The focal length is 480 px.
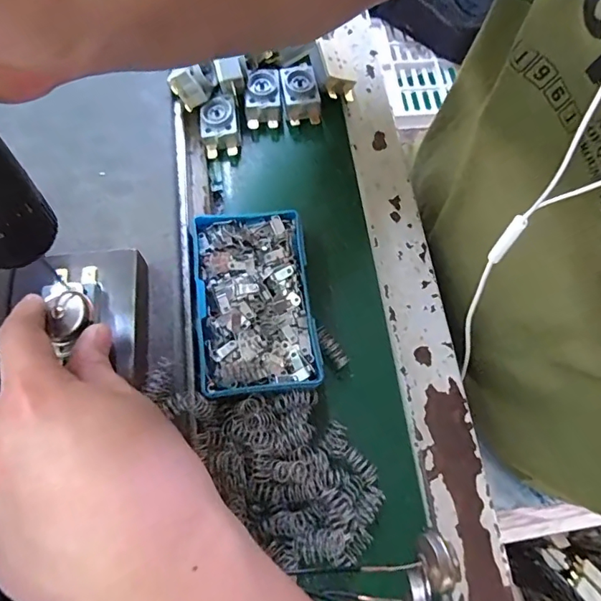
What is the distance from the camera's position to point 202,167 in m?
0.34

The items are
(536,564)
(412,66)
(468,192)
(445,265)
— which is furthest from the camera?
(536,564)

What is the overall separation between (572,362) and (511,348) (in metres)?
0.04

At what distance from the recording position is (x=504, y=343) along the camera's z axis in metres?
0.32

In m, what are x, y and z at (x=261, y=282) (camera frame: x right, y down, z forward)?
(-0.025, -0.013, 0.304)

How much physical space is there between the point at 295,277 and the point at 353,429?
0.11 m

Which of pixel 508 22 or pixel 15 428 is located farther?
pixel 508 22

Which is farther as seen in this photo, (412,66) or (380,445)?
(412,66)

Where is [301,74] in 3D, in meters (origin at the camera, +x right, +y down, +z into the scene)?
(0.001, -0.172, 0.350)

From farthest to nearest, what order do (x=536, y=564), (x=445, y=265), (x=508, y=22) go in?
(x=536, y=564), (x=445, y=265), (x=508, y=22)

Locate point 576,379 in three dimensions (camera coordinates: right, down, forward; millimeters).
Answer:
(154, 43, 274)

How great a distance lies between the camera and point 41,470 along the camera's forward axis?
0.527 feet

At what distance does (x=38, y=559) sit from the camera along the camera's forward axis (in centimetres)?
15.6

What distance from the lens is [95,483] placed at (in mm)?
157

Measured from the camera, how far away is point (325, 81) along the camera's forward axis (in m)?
0.35

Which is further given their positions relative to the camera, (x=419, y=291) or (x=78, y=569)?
(x=419, y=291)

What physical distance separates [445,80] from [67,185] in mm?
548

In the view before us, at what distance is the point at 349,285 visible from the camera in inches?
13.90

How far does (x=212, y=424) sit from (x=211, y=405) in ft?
0.04

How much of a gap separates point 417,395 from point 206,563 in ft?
0.62

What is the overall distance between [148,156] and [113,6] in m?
0.18

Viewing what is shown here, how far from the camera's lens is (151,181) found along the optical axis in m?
0.31

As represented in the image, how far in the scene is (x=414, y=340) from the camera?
1.034ft
